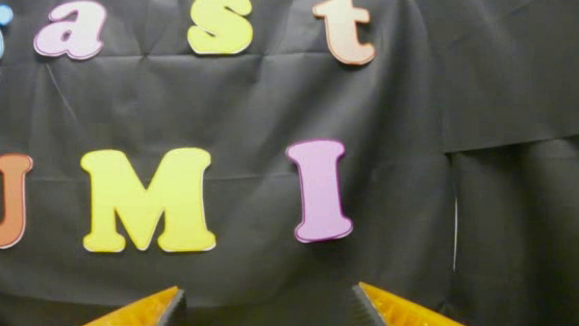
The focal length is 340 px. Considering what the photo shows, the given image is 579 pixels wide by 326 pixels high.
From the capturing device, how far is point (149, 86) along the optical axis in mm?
825

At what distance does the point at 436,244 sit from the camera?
37.74 inches

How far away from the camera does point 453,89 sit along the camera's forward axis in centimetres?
94.5

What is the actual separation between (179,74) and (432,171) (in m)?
0.83

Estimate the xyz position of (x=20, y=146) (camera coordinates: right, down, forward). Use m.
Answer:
(-0.703, -0.045, 0.657)

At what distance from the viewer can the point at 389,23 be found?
1030 millimetres

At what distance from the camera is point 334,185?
910 millimetres

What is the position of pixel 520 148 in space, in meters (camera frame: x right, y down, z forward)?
(0.603, -0.038, 0.709)

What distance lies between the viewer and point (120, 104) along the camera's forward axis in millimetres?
790

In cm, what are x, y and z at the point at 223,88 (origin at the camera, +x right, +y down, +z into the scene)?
(-18.0, -23.4, 88.0)

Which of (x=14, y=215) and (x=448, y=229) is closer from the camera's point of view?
(x=14, y=215)

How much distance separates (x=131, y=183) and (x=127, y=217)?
3.86 inches

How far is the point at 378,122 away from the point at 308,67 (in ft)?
0.92

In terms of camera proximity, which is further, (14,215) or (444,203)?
(444,203)

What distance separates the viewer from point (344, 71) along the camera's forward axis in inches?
38.56

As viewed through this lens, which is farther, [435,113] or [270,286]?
[435,113]

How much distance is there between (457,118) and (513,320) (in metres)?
0.71

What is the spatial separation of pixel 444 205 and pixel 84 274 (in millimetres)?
1075

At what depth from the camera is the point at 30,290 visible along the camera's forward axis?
2.009 feet

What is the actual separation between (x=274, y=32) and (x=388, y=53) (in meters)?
0.38

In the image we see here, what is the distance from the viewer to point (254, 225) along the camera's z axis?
0.85m
